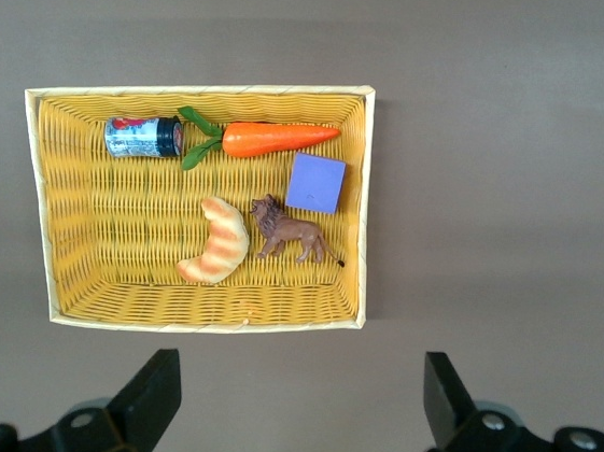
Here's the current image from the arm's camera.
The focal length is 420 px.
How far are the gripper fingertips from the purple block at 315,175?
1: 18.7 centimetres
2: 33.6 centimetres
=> 2
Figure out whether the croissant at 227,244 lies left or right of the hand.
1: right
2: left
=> 2
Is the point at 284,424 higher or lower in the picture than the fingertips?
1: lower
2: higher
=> 1
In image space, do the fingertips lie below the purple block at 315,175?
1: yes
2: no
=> 1
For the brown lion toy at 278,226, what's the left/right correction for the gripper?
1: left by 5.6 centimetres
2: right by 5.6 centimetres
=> 1
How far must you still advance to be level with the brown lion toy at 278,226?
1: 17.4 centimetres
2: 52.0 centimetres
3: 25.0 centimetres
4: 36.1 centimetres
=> 4
